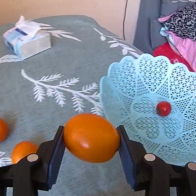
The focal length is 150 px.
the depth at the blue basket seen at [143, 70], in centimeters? 28.0 cm.
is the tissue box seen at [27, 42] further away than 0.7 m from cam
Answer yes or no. No.
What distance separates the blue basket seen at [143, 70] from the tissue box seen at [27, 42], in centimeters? 26.9 cm.
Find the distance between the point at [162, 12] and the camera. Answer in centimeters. 126.7 cm.
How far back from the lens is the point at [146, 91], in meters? 0.281 m.
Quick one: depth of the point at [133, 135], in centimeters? 21.4 cm.
